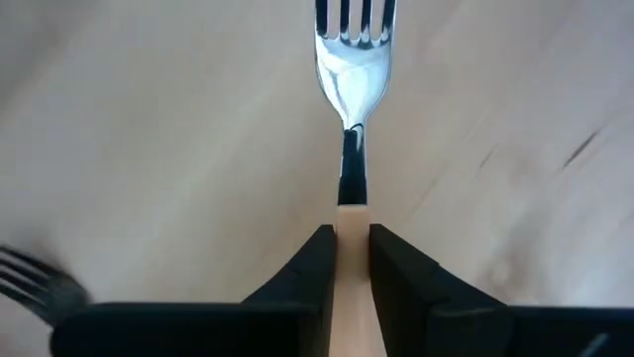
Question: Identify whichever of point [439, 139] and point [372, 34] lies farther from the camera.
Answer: point [439, 139]

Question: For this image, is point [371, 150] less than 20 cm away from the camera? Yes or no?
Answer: yes

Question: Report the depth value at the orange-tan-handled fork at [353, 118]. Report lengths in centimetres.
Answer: 10.3 cm

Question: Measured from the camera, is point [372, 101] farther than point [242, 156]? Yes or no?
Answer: no

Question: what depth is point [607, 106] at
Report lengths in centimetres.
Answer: 17.0 cm

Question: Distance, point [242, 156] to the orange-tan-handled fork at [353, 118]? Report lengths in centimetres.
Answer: 7.6 cm

